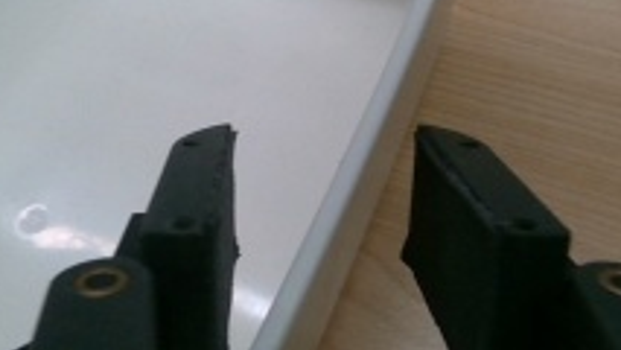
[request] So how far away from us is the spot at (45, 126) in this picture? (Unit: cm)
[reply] 20.4 centimetres
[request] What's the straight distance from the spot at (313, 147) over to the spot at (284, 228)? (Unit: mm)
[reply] 28 millimetres
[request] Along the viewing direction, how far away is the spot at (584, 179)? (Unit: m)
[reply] 0.180 metres
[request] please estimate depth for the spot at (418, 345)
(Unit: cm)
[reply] 16.0 centimetres
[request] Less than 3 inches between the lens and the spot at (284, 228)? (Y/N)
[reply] N
